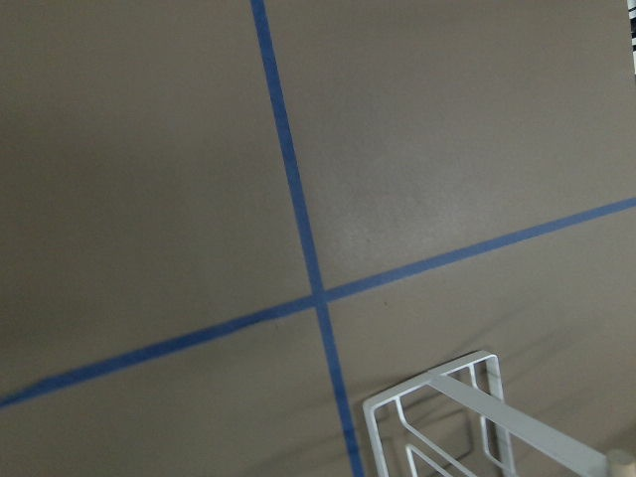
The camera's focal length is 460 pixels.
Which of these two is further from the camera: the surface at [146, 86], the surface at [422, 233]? the surface at [422, 233]
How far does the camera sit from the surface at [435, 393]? 0.40 m
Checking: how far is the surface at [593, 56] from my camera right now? 0.46 m
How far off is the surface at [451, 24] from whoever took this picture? 0.39 m
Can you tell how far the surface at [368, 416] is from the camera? 0.38 m
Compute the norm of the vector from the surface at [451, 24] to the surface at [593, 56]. 0.18 m
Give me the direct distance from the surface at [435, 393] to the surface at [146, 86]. 0.33 m
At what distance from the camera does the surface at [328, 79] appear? 0.35 m
